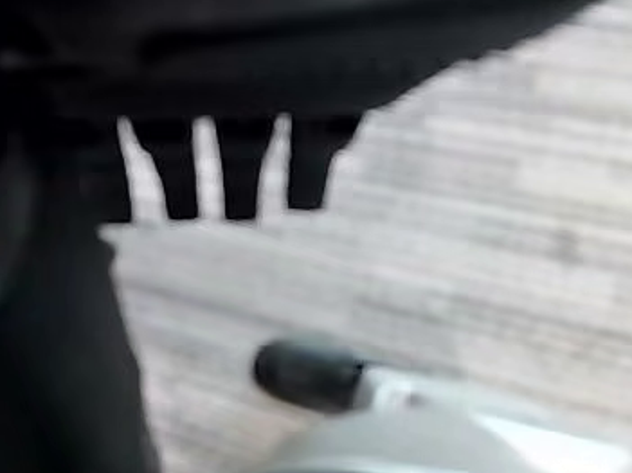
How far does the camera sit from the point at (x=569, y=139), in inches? around 23.7 in
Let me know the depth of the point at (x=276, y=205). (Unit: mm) around 612 mm
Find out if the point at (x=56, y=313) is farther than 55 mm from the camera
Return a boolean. true
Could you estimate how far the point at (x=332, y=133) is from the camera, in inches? around 4.1 in
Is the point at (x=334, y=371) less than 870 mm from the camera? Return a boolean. true
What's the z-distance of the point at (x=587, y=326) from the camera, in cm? around 56.8 cm
